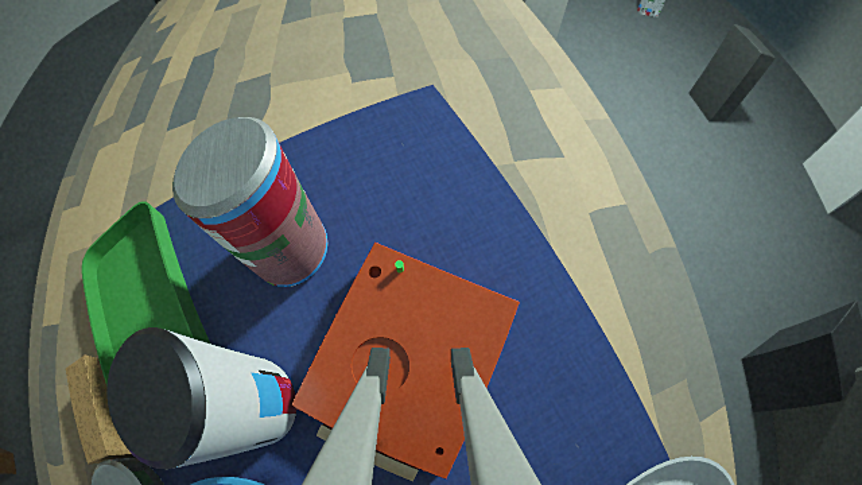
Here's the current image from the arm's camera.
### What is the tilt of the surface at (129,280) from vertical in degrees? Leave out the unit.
90

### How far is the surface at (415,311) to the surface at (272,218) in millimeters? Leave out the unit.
106

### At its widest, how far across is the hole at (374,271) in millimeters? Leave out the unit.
9

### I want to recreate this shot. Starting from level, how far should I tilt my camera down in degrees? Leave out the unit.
66

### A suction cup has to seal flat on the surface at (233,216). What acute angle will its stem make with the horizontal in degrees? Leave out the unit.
1

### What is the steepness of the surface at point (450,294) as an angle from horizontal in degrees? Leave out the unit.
0

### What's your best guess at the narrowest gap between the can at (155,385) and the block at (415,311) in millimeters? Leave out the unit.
4

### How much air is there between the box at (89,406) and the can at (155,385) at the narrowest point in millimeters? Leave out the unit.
111

